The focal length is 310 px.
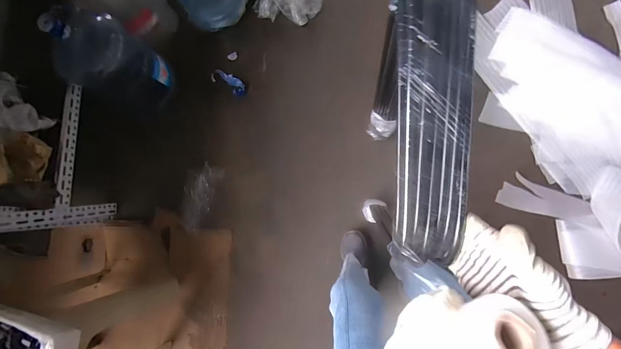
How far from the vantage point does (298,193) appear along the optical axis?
127.1cm

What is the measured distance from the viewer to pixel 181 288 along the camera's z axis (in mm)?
1221

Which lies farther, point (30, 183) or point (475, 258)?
point (30, 183)

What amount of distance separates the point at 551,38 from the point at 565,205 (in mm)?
591

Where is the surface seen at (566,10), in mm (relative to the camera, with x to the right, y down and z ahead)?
(930, -596, 1112)

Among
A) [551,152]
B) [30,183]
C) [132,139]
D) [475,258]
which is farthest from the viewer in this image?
[132,139]

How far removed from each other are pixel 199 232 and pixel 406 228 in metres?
1.091

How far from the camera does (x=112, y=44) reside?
0.946m

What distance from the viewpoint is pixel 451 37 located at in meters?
0.328

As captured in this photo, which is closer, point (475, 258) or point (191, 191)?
point (475, 258)

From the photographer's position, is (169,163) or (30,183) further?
(169,163)

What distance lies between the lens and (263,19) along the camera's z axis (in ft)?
4.116

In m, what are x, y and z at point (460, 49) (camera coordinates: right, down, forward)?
(0.157, -0.131, 0.321)

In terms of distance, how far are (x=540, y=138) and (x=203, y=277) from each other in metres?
1.370

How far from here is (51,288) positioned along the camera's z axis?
1.182m

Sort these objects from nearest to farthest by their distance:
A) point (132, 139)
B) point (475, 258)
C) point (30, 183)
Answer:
point (475, 258) → point (30, 183) → point (132, 139)

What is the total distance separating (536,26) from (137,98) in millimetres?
1494

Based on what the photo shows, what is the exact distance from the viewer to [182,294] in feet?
3.973

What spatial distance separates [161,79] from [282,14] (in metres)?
0.549

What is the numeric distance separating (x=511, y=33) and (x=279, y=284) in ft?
4.260

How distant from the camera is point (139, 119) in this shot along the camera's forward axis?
1212mm

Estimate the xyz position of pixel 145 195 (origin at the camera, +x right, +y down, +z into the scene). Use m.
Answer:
(-0.690, 0.089, 1.284)

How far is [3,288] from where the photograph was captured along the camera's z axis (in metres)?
0.890
